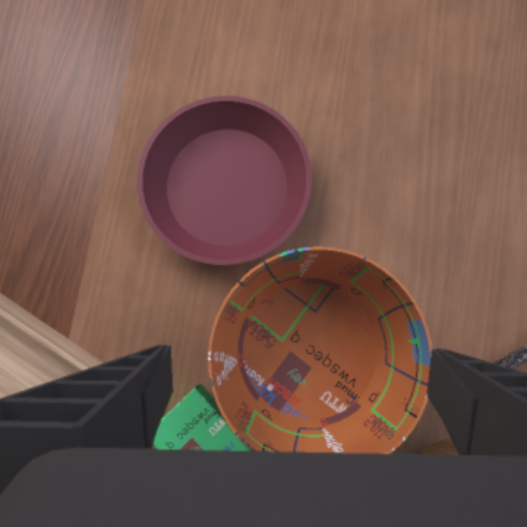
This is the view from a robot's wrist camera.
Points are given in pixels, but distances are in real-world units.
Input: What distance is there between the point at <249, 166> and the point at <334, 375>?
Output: 0.135 meters
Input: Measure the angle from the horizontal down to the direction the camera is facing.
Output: 82 deg
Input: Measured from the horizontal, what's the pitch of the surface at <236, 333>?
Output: 68 deg
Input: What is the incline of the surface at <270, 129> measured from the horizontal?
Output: 55 deg
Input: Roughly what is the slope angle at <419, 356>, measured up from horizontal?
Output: 85 deg
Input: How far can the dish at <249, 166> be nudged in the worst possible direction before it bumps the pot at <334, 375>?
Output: 0.012 meters
